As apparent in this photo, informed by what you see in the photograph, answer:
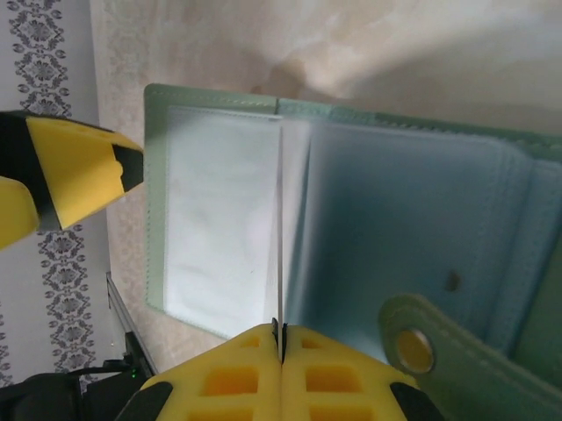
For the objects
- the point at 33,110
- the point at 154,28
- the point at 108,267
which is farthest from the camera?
the point at 108,267

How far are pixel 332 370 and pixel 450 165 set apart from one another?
51 millimetres

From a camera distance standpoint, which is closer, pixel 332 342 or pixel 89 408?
pixel 332 342

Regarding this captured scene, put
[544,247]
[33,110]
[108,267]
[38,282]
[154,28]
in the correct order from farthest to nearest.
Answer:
[108,267] > [38,282] > [33,110] > [154,28] > [544,247]

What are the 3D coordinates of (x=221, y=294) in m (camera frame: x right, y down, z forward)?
(-0.025, 0.033, 0.144)

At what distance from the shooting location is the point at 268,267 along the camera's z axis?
0.430ft

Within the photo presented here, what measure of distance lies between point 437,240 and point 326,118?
0.169ft

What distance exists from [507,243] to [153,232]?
134 mm

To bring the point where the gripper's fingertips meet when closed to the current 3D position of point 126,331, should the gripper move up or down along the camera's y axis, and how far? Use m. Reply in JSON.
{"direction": "down", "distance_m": 0.150}

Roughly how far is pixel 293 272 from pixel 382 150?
0.185ft

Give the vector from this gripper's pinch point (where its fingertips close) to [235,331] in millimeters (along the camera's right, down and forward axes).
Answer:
(-20, 14, 52)

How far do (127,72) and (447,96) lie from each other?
0.361 metres

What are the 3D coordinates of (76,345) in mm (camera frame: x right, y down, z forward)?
(-398, 255, 666)

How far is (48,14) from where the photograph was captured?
55.0 cm

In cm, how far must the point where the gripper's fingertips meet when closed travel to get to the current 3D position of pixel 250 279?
4.6

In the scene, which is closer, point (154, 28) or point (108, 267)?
point (154, 28)

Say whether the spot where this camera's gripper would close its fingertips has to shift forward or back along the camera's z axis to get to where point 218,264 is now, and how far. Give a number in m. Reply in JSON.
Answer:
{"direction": "forward", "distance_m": 0.049}

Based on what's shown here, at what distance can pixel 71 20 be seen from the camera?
22.29 inches

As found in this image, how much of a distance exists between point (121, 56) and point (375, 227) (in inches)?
15.22

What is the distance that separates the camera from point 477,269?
7.2cm

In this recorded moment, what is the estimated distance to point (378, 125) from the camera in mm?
92

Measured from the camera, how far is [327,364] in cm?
7.0

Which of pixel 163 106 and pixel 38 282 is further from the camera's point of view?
pixel 38 282

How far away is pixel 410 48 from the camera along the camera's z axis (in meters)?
0.091

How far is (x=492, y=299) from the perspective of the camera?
0.071 m

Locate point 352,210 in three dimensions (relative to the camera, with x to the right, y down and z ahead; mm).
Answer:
(21, -1, 102)

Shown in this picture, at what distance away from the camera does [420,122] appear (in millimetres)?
87
